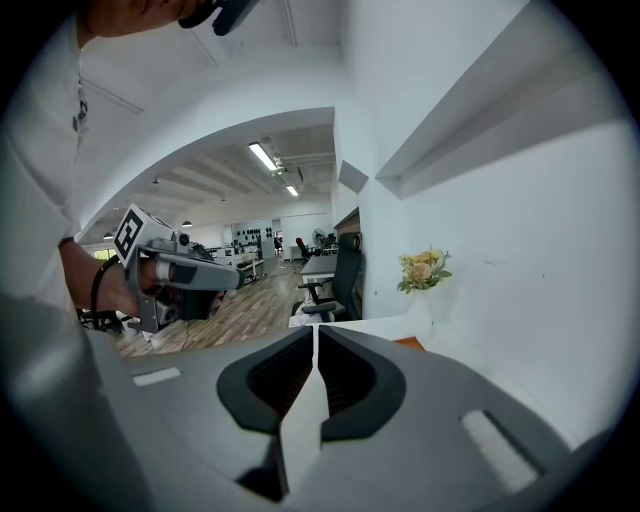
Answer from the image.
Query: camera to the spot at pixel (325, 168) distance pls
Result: 3.88 meters
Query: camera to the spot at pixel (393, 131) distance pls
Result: 0.50 meters
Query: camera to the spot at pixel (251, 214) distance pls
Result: 4.73 meters
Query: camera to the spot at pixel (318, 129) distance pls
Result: 2.26 meters
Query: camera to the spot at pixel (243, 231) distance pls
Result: 4.80 meters
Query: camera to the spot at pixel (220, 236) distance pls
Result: 4.66 meters
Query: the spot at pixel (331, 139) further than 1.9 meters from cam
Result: Yep
